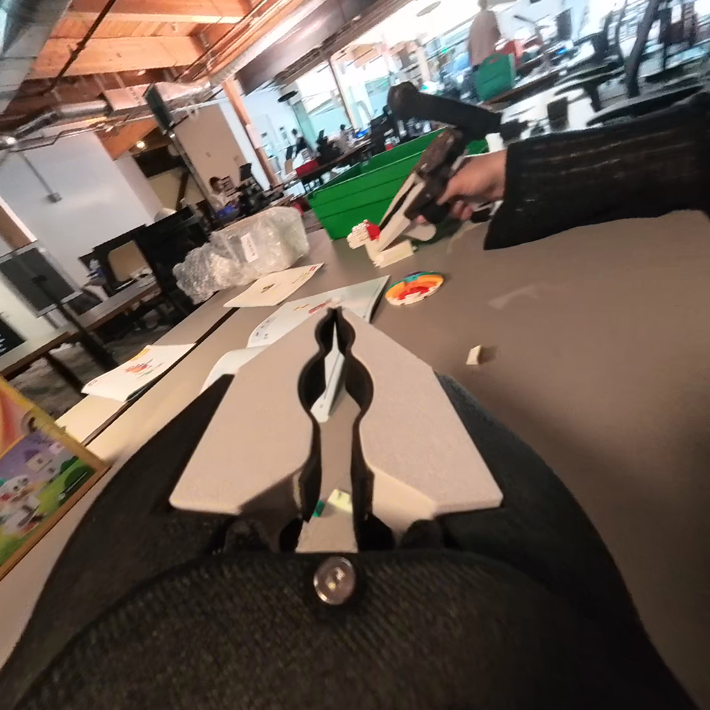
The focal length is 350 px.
Depth reading at the small white brick seen at (475,354)? Say it as you would aloud. Answer: Twenty-five centimetres
How far is the green bin seen at (355,196) from where the picture was taken? Say it as you would aloud. Answer: Sixty-two centimetres
how far between the green bin seen at (355,196) and the small white brick seen at (475,354)
Say it as you would aloud. Answer: Forty-seven centimetres
Relative to the camera, is the spot at pixel (50,358) nearer than the white block seen at (395,253)? Answer: No
What's the range from the camera to the spot at pixel (186,416)? Say it as you would aloud. Answer: Eight centimetres
What depth does the camera see the spot at pixel (446,336) at? Say it as you would aloud. Answer: Twenty-nine centimetres
